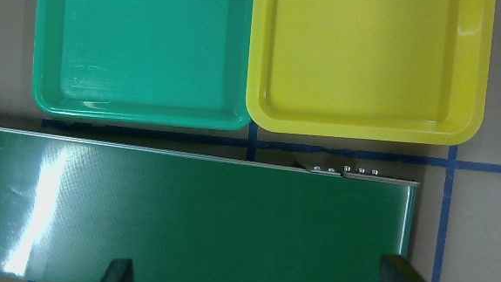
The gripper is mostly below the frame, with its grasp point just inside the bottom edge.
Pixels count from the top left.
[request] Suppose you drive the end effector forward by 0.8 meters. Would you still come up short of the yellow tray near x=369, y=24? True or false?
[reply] false
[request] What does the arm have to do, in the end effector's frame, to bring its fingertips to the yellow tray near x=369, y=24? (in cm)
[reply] right 15.8 centimeters / up 14.0 centimeters / forward 32.5 centimeters
